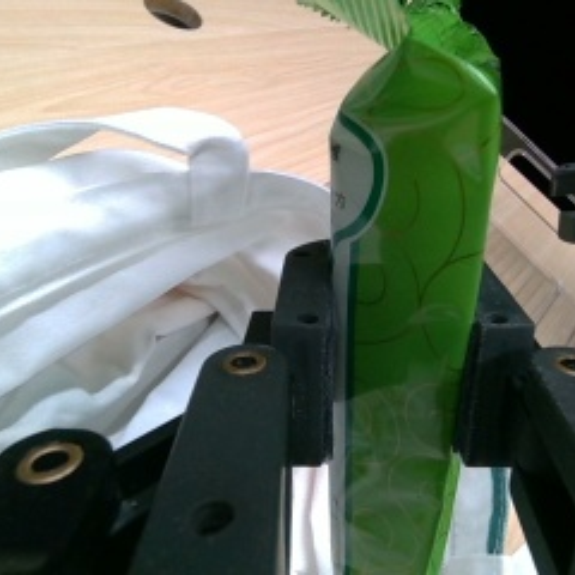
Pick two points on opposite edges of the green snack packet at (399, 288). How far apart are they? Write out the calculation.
Real size ≈ 2.2 cm
Edge pixels: (336, 288), (477, 288)
Apparent size = 477 − 336 = 141 px
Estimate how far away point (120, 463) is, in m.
0.067
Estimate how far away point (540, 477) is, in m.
0.076
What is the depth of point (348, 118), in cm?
7.3
